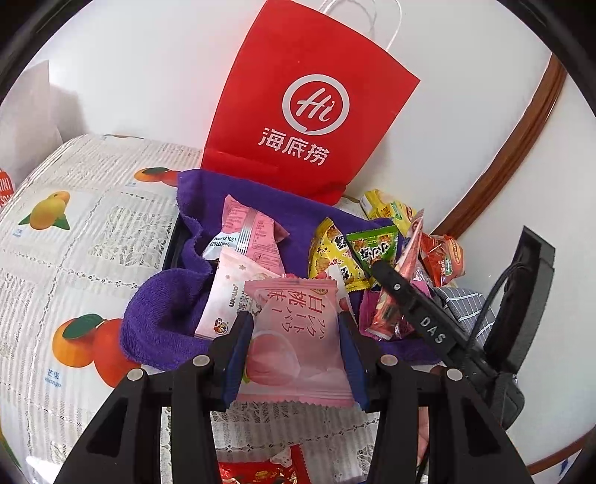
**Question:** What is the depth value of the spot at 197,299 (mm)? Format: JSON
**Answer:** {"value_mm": 160}

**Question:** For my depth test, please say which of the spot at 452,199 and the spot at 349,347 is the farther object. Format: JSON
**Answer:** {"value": "spot at 452,199"}

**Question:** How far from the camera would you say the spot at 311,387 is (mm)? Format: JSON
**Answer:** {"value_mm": 91}

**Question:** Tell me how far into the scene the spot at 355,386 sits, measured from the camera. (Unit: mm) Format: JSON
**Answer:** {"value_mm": 76}

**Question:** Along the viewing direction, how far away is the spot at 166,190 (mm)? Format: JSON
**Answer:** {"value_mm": 249}

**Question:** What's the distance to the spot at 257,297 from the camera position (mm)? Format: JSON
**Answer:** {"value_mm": 122}

